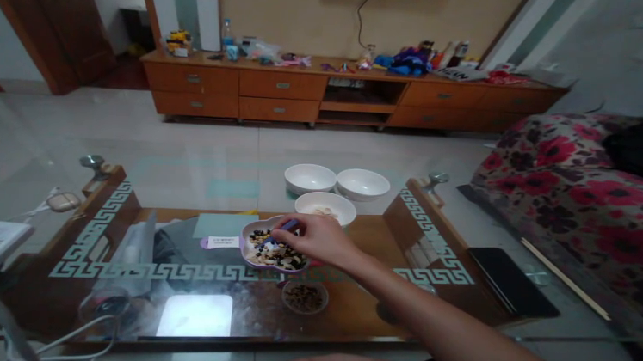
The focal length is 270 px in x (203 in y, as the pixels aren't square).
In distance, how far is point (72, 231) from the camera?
509mm

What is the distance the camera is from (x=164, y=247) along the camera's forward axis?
641 mm

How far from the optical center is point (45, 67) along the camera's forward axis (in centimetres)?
171.7

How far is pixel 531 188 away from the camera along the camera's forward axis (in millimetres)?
1201

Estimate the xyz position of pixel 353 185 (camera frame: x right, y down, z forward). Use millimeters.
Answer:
(72, 18, 662)

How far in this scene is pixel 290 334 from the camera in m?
0.602

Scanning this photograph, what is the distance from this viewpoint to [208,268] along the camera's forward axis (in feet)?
1.350

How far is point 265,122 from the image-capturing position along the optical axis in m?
1.850

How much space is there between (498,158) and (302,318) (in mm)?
1315

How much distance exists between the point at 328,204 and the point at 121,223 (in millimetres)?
674

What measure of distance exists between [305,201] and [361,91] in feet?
6.493

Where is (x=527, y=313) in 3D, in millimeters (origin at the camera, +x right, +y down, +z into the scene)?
(316, 279, 461)

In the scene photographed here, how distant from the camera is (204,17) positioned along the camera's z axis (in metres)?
1.625

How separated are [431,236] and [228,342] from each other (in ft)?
1.979

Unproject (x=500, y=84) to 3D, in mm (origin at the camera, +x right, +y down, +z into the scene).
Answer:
(1116, -805, 2016)

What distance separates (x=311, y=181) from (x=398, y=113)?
64.00 inches

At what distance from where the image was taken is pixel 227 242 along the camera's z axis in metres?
0.414

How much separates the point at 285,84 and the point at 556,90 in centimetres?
186.9
